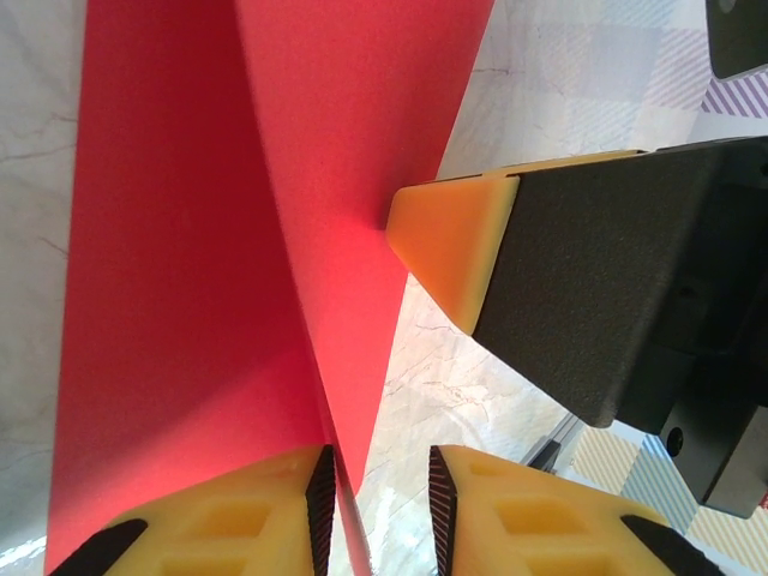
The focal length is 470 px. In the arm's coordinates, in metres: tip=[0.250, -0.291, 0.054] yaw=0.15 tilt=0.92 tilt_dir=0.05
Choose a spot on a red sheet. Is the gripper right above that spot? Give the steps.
Red sheet: at (196, 345)
Spot straight below the gripper: (259, 390)
Offset right in the image ~ -0.012 m
Offset up in the image ~ 0.021 m
Image right, in the arm's axes = (cos(yaw), sin(yaw)) = (cos(0.15), sin(0.15)) = (0.989, 0.149)
Image up, in the arm's axes = (-sin(yaw), cos(yaw)) = (-0.149, 0.989)
Move = offset right * image right + offset up * image up = -0.012 * (0.989, 0.149) + 0.021 * (-0.149, 0.989) = (-0.015, 0.019) m
Goal = tip + move = (0.250, -0.291) + (-0.015, 0.019) = (0.235, -0.272) m
Distance to move = sqrt((-0.015)**2 + 0.019**2) = 0.024 m
Lined up (within 0.02 m)? 0.024 >= 0.02, so no
